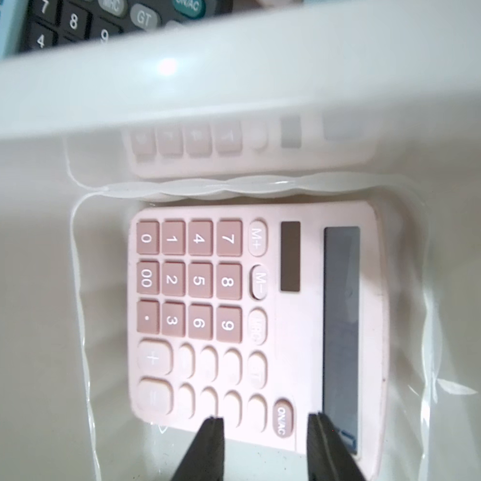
Does the black calculator at (98, 4) lie more than 40 cm away from the gripper's fingertips in a direct line?
=> no
Starting at the pink calculator at (258, 294) in the picture, would you move down or up to reach the black calculator at (98, 4)?
=> up
Quick check: if the gripper pushes 10 cm straight ahead, do the fingertips stop short of the pink calculator at (258, 294)?
=> no
Going by the photo, to move the pink calculator at (258, 294) to where the black calculator at (98, 4) is, would you go right or left?
=> left
